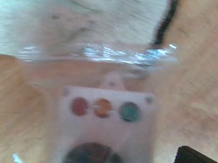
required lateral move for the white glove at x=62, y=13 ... left
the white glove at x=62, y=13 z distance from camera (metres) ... 0.154
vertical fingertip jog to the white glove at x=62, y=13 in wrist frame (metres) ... up: 0.055
